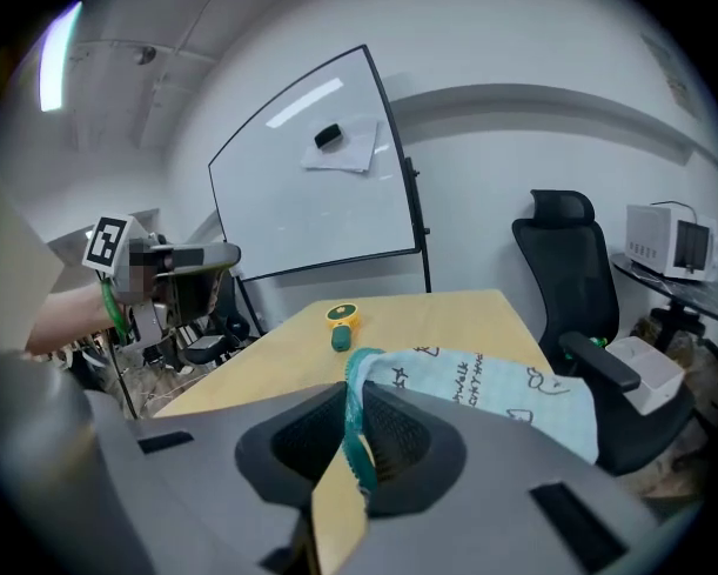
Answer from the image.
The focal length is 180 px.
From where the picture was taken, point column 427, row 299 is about 44.6 centimeters away.
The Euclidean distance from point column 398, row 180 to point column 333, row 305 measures 48.1 centimeters.
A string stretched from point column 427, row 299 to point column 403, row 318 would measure 10.8 centimeters.
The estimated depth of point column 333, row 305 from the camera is 58.5 centimeters.
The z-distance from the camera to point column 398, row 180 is 54.9 centimeters.
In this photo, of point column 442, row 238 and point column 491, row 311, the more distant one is point column 442, row 238.
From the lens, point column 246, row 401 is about 22.1 centimeters away.
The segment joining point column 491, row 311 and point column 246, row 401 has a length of 47.8 centimeters.
